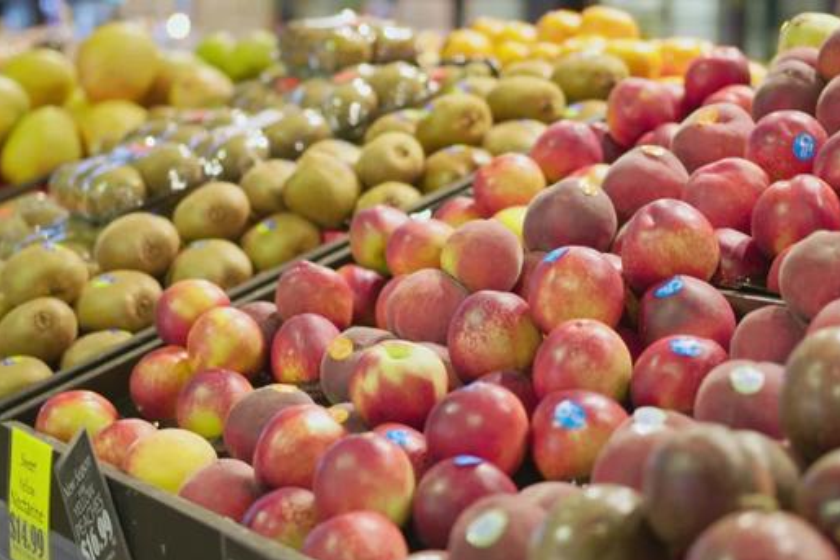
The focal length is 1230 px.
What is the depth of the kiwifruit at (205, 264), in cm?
259.2
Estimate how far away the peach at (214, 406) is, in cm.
200.0
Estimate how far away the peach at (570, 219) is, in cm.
200.6
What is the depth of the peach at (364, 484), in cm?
147.5
